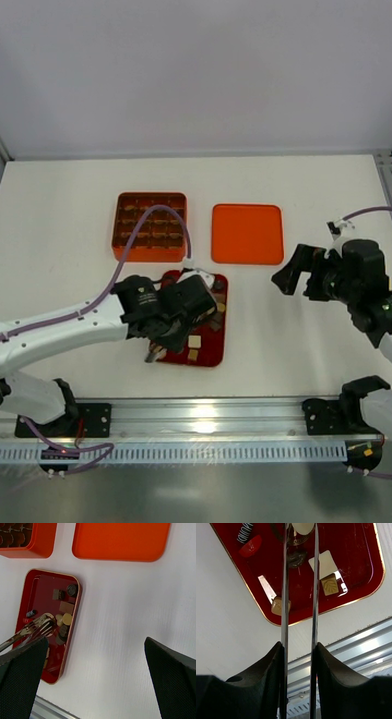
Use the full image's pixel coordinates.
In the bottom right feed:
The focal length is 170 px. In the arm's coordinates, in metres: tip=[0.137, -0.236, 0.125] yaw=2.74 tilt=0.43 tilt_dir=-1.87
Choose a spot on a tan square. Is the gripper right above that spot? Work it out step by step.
Tan square: at (329, 585)
Where the gripper would land: (302, 605)
Gap right in the image ≈ 0.034 m
Gap up in the image ≈ 0.033 m
Image right, in the arm's axes = (cos(yaw), sin(yaw)) = (cos(2.74), sin(2.74)) = (-0.920, 0.391)
Image up, in the arm's axes = (-sin(yaw), cos(yaw)) = (-0.391, -0.920)
Move = gap right × image right + gap up × image up = 0.034 × (-0.920, 0.391) + 0.033 × (-0.391, -0.920) = (-0.044, -0.017) m
Target = tip + move = (0.137, -0.236) + (-0.044, -0.017) = (0.093, -0.253) m
Distance to move = √((-0.044)² + (-0.017)²) = 0.047 m
Lined up (within 0.02 m)? 0.047 ≥ 0.02, so no
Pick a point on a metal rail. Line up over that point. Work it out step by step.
Metal rail: at (390, 638)
Where the gripper would land: (302, 605)
Gap right in the image ≈ 0.140 m
Gap up in the image ≈ -0.054 m
Image right, in the arm's axes = (cos(yaw), sin(yaw)) = (cos(2.74), sin(2.74)) = (-0.920, 0.391)
Image up, in the arm's axes = (-sin(yaw), cos(yaw)) = (-0.391, -0.920)
Move = gap right × image right + gap up × image up = 0.140 × (-0.920, 0.391) + (-0.054) × (-0.391, -0.920) = (-0.108, 0.104) m
Target = tip + move = (0.137, -0.236) + (-0.108, 0.104) = (0.029, -0.132) m
Distance to move = √((-0.108)² + 0.104²) = 0.150 m
Lined up already (within 0.02 m)? 0.150 ≥ 0.02, so no
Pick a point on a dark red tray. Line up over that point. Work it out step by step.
Dark red tray: at (359, 568)
Where the gripper would land: (302, 605)
Gap right in the image ≈ 0.074 m
Gap up in the image ≈ 0.053 m
Image right, in the arm's axes = (cos(yaw), sin(yaw)) = (cos(2.74), sin(2.74)) = (-0.920, 0.391)
Image up, in the arm's axes = (-sin(yaw), cos(yaw)) = (-0.391, -0.920)
Move = gap right × image right + gap up × image up = 0.074 × (-0.920, 0.391) + 0.053 × (-0.391, -0.920) = (-0.089, -0.020) m
Target = tip + move = (0.137, -0.236) + (-0.089, -0.020) = (0.048, -0.256) m
Distance to move = √((-0.089)² + (-0.020)²) = 0.091 m
Lined up already (within 0.02 m)? 0.091 ≥ 0.02, so no
